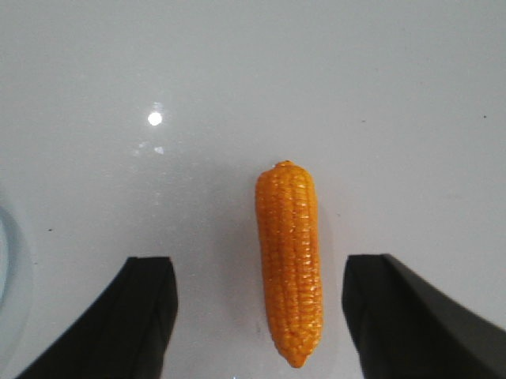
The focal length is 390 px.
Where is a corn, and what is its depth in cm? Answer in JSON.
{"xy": [287, 208], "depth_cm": 26.4}
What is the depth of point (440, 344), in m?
0.075
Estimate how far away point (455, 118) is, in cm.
33.0
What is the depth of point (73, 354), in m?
0.075
